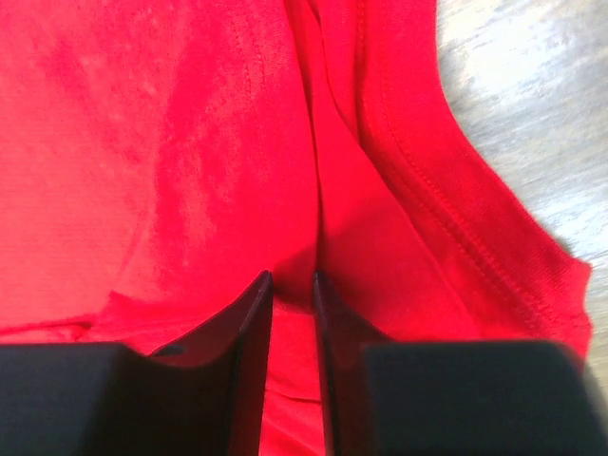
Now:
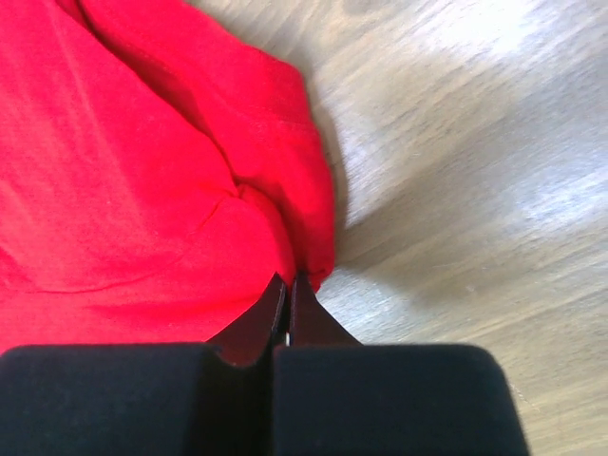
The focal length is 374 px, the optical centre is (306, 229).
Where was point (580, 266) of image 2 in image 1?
out of view
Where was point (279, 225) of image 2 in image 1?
hidden
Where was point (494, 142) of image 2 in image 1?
out of view
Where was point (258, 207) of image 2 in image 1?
hidden
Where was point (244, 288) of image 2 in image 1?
hidden
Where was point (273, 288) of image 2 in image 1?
on the gripper
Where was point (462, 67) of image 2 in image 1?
out of view
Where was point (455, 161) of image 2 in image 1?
out of view
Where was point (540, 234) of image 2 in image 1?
out of view
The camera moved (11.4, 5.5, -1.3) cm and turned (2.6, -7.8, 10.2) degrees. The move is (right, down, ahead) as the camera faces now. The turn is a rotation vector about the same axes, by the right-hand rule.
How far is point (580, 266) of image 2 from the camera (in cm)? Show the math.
Same point in image 1: out of view, so can't triangulate
Estimated depth ≈ 12.4 cm
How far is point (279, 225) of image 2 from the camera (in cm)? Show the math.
Same point in image 1: hidden, so can't triangulate
Estimated depth ≈ 14.5 cm
